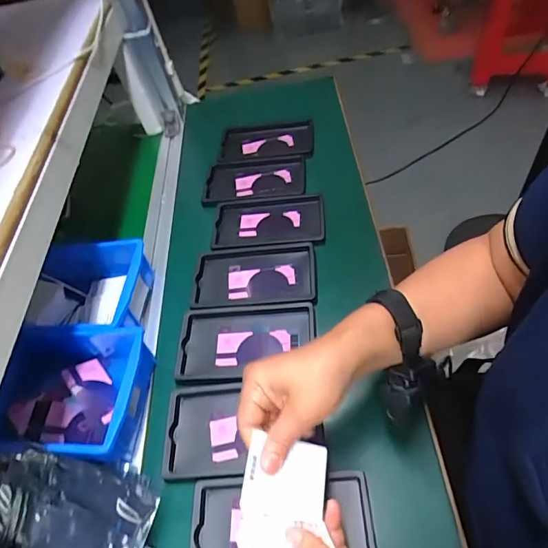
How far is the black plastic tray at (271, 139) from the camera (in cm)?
75.8
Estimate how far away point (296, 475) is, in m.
0.34
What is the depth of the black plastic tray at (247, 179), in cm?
69.7
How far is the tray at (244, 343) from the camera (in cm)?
51.3
